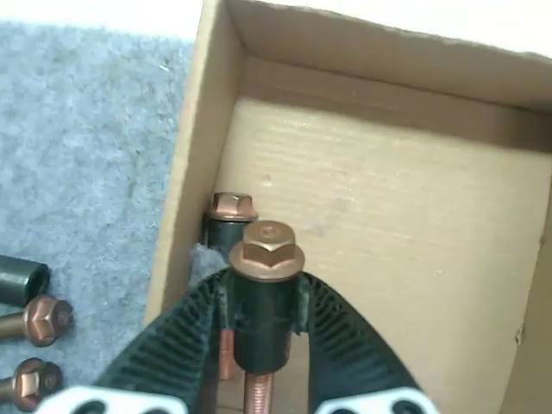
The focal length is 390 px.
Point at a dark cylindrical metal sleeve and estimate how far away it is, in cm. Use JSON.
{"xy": [23, 278], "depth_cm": 14.9}
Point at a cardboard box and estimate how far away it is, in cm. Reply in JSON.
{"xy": [399, 146], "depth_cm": 16.1}
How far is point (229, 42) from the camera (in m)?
0.130
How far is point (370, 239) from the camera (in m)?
0.163
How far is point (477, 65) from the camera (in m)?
0.127
